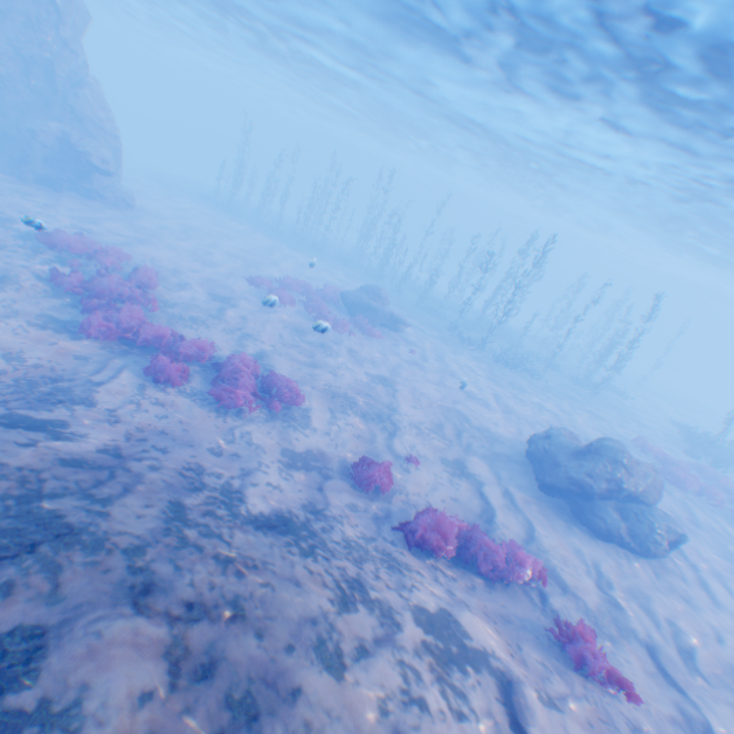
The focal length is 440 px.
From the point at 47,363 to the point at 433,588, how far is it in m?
9.65

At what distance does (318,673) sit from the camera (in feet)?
14.1

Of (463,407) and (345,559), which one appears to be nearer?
(345,559)

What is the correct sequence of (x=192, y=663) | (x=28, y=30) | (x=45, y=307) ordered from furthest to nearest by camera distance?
(x=28, y=30), (x=45, y=307), (x=192, y=663)

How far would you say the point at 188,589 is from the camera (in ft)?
14.2

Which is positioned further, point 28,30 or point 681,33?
point 28,30

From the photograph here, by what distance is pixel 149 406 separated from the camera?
9.89 meters

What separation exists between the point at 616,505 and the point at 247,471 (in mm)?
11782

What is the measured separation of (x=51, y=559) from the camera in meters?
4.07

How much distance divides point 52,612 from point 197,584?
1292 millimetres

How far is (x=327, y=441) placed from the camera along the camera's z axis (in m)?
11.7

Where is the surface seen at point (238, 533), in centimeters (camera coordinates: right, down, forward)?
(-181, 235, 596)

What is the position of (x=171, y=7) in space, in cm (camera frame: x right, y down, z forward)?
(-1518, -2766, 3482)

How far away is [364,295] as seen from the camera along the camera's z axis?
25.3m

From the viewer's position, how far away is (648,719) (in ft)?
23.1

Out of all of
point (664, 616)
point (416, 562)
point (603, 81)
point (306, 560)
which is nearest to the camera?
point (306, 560)

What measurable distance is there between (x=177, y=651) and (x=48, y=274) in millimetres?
14533

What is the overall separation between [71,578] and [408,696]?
3.70 meters

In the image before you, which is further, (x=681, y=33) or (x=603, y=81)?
(x=603, y=81)

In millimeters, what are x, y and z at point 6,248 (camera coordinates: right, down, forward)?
(-12203, -3963, 14489)

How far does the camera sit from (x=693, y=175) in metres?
22.8

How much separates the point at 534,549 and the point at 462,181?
62368 mm

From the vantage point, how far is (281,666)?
4.14 meters
